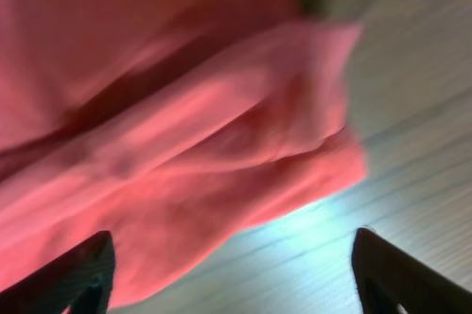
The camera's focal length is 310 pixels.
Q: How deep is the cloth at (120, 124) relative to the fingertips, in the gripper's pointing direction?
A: ~36 mm
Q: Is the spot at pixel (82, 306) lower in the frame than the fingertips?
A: yes
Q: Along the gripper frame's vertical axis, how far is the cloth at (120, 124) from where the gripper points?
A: up 29 mm
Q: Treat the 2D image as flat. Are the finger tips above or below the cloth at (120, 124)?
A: below
